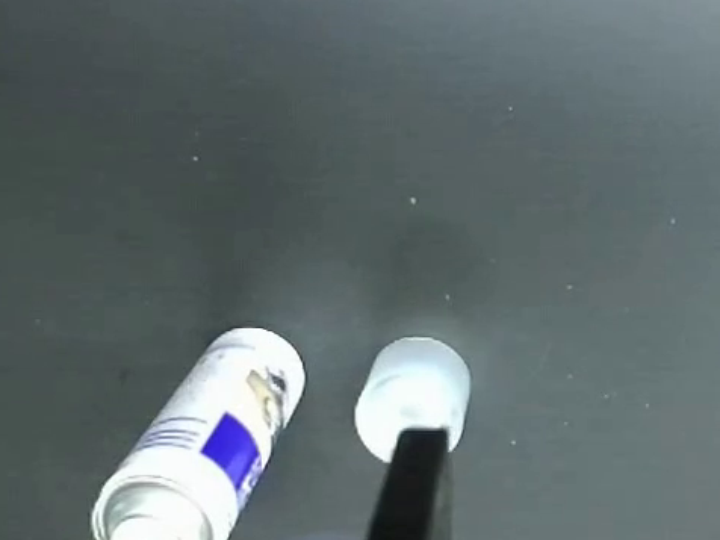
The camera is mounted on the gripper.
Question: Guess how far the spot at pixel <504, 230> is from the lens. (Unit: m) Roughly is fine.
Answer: 0.62 metres.

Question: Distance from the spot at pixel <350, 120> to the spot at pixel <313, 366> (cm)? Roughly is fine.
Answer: 15 centimetres.

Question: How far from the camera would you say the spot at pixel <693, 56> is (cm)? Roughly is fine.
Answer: 57 centimetres.

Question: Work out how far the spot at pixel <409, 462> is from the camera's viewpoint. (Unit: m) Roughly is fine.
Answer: 0.14 metres.

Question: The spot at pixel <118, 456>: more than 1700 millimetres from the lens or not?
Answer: Nope.

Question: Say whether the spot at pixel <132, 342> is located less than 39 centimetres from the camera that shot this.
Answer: Nope.

